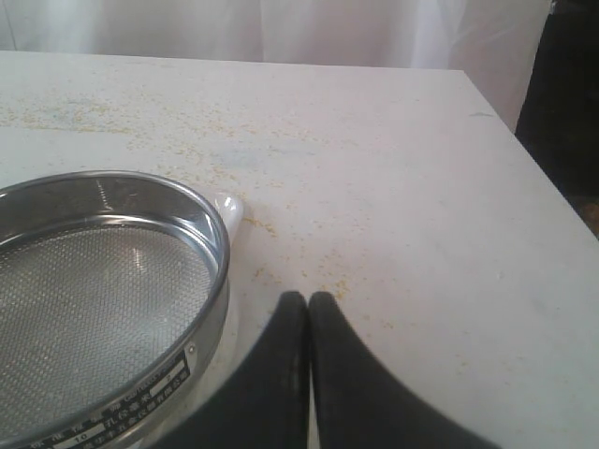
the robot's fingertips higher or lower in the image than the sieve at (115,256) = lower
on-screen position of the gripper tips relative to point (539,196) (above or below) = below
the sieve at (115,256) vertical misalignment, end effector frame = down 8.3 cm
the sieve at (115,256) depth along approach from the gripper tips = 21.0 cm
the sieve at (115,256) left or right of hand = left
